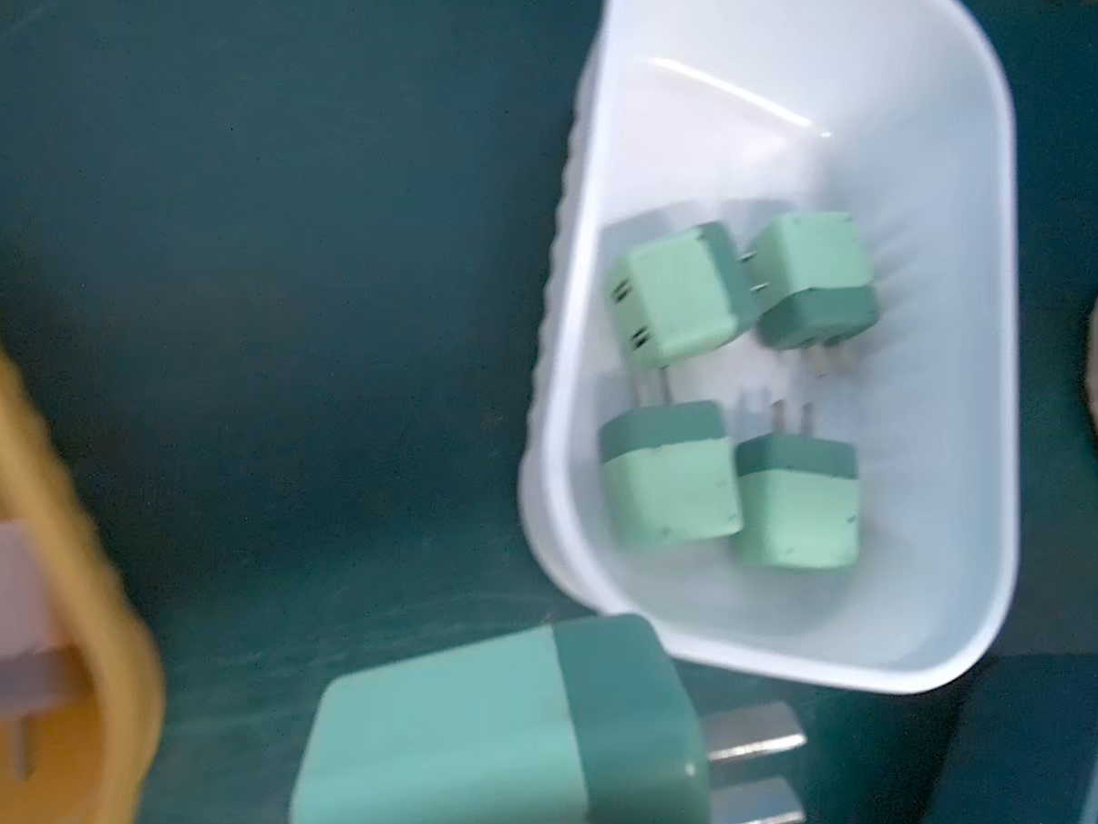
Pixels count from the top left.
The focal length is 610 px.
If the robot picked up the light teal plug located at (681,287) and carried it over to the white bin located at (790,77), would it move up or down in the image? Up
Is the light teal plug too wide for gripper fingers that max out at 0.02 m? Yes
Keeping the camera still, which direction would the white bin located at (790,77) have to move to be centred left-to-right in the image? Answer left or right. Left
